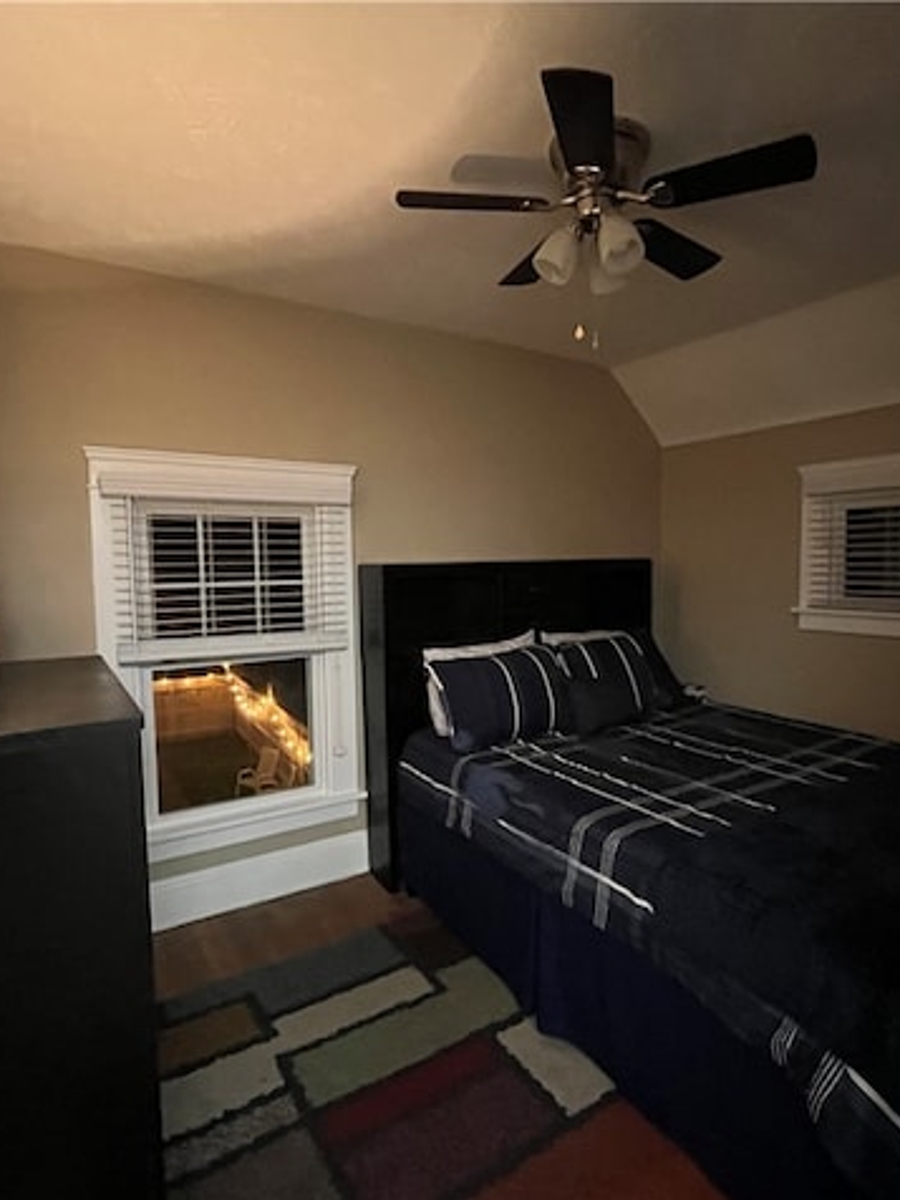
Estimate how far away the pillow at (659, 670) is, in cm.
311.7
